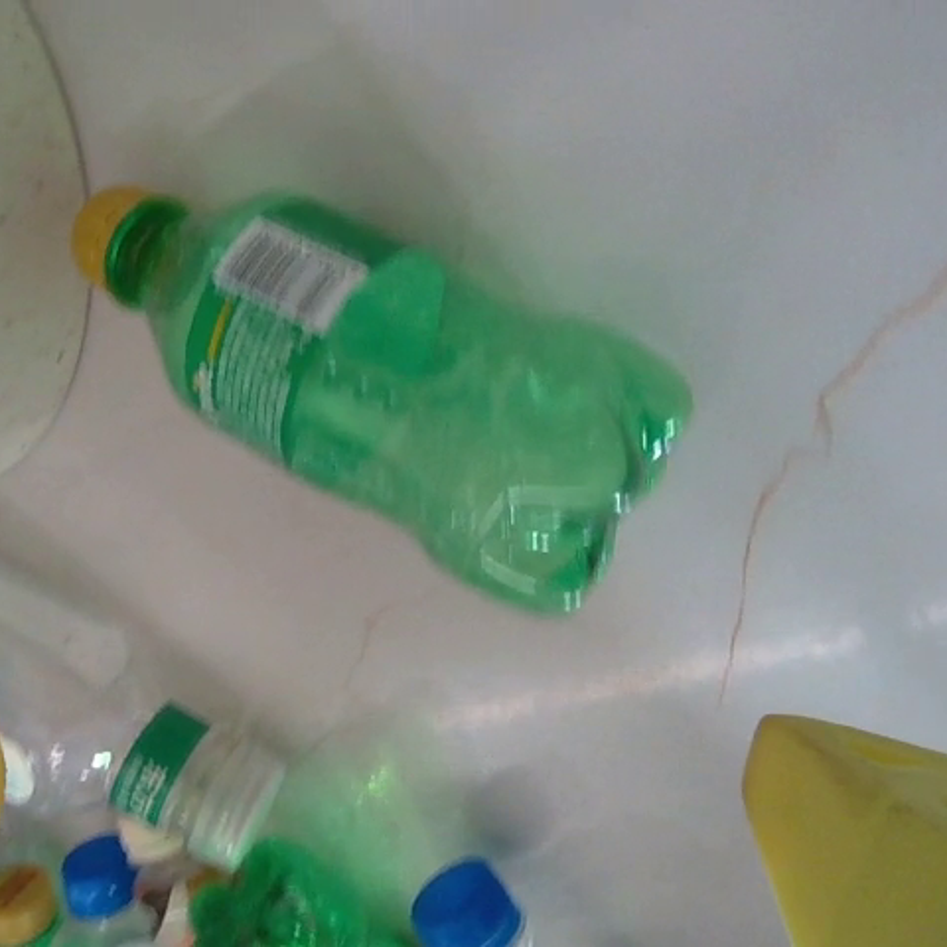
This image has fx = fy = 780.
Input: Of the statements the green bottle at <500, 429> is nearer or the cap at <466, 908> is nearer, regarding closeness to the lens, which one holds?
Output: the green bottle is nearer
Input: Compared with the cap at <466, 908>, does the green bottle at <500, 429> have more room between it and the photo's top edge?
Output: no
